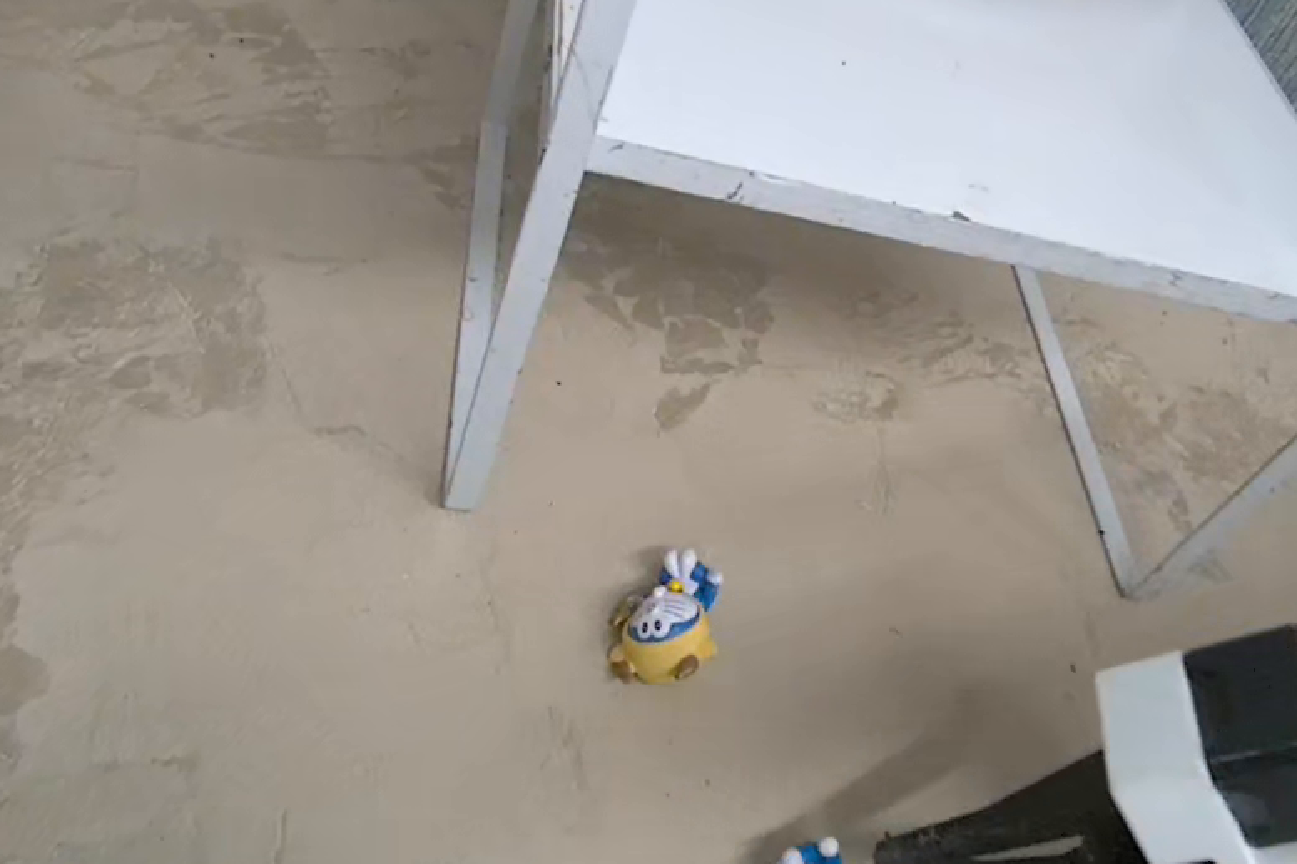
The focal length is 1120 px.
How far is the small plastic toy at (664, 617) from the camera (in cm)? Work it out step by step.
Real span: about 4.4 cm
Endpoints: (660, 682), (670, 550)
Span in the image = sqrt((670 - 660)^2 + (682 - 550)^2) = 132 px
Depth = focal length * real span / span in the image = 1120 * 4.4 / 132 = 37.3 cm
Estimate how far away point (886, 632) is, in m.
0.424
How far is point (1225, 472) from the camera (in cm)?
55.0
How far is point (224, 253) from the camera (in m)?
0.435
